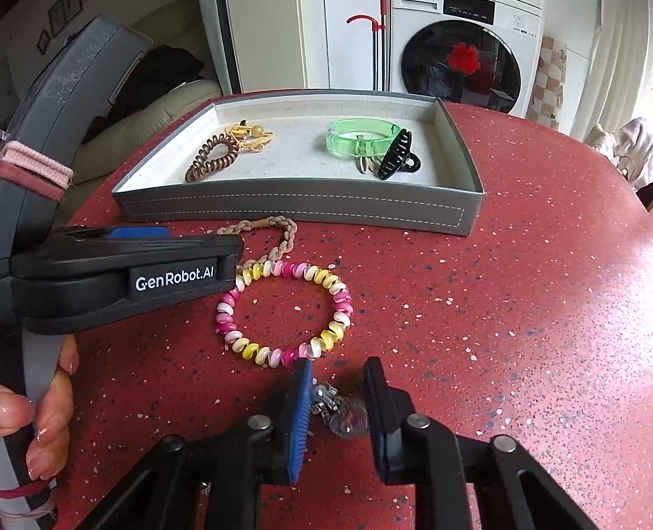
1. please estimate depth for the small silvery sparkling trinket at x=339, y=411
11.1 centimetres
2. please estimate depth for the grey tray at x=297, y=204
18.4 centimetres
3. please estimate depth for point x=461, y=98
96.2 centimetres
